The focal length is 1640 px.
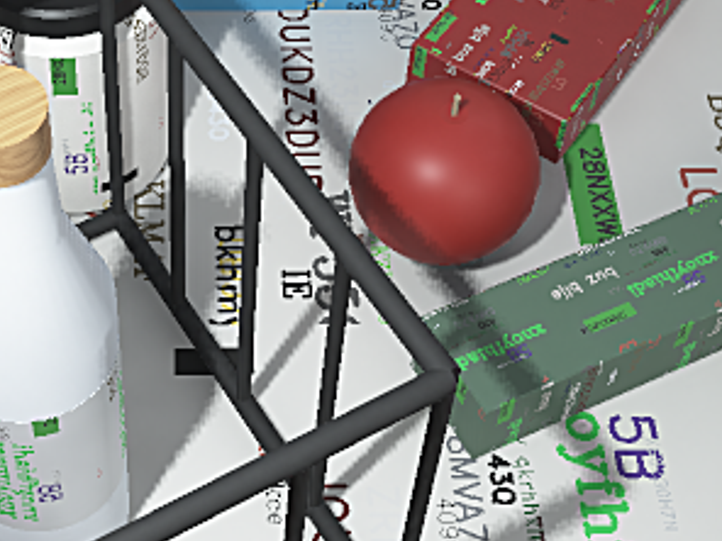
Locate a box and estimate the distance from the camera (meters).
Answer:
(559, 10), 0.749 meters

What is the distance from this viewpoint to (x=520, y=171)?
65.5cm

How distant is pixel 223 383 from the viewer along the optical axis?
2.118 feet

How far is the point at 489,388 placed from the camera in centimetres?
62.2

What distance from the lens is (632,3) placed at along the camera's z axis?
755mm

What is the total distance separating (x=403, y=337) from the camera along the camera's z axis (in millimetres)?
469

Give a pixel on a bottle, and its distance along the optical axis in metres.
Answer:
(23, 332), 0.478 metres

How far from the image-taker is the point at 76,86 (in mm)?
625

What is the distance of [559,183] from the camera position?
728 mm

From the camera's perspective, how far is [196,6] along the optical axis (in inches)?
30.24
